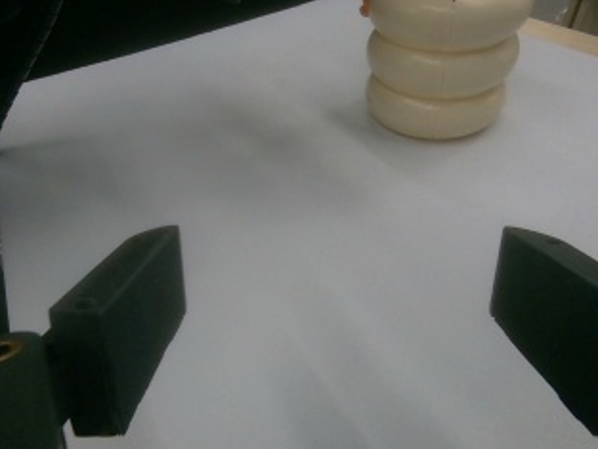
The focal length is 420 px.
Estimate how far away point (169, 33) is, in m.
0.530
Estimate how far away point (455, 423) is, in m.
0.166
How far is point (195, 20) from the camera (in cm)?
53.9
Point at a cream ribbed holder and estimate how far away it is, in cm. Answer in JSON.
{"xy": [444, 42], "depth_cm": 24.8}
